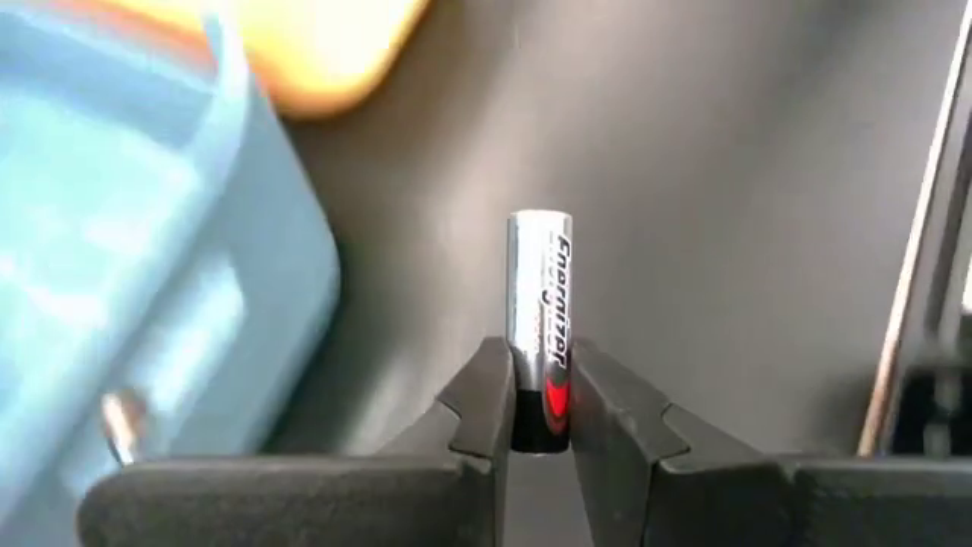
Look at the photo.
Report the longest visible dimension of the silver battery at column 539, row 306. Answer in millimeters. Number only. 49
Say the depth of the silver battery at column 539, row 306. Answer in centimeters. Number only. 10
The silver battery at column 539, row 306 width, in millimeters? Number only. 13
